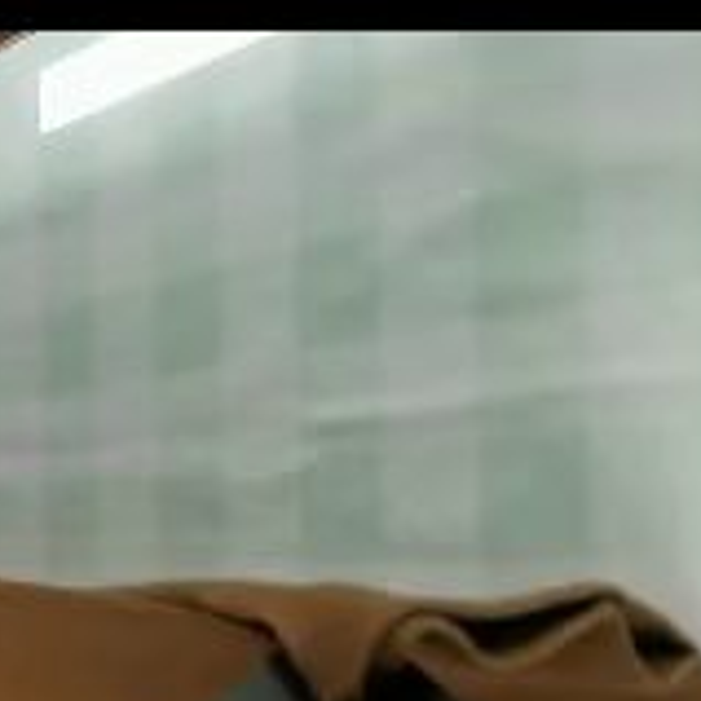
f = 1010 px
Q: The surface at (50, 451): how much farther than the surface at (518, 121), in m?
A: 0.127
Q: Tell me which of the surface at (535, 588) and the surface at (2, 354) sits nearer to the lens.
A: surface at (535, 588)
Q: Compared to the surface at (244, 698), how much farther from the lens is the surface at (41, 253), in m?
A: 0.347
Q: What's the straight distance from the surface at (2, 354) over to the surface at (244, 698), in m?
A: 0.396
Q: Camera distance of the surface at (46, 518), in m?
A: 0.475
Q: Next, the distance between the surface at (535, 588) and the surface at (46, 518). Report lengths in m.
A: 0.255
